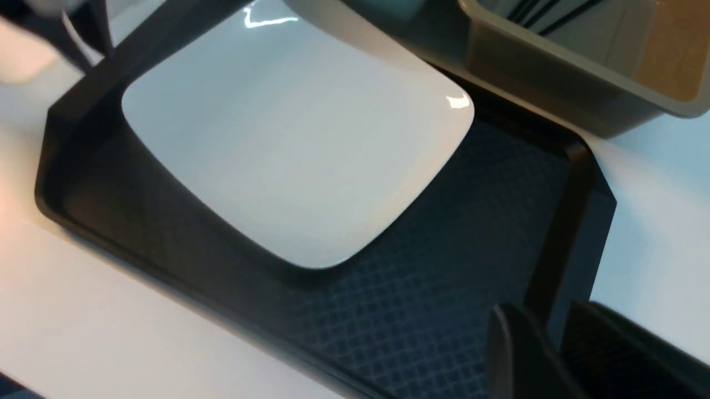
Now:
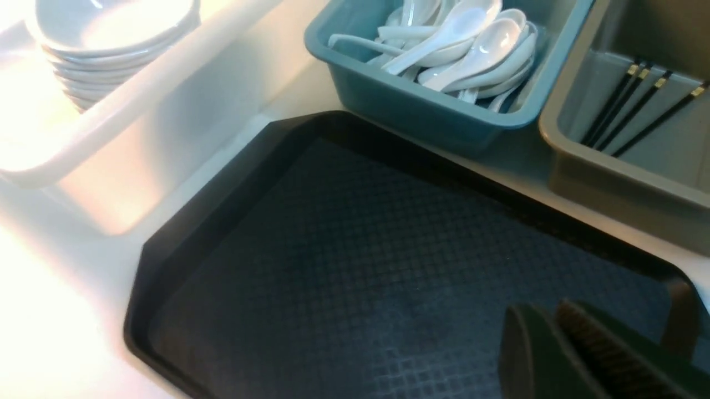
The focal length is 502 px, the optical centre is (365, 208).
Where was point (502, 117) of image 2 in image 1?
out of view
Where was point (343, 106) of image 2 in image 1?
out of view
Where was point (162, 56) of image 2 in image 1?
out of view
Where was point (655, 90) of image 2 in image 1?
out of view
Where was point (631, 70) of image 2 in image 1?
out of view
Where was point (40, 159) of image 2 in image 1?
out of view
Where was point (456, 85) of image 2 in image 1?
out of view
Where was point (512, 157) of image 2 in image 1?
[436, 37]
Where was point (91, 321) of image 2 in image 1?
out of view
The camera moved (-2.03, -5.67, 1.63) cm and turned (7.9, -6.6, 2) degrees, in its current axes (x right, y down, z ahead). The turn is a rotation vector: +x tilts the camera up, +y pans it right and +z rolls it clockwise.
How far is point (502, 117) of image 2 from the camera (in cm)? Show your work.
Match in image 1: out of view, so can't triangulate
Depth ~ 42.7 cm
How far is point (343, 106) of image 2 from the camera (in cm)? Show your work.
Match in image 1: out of view, so can't triangulate
Depth ~ 54.9 cm
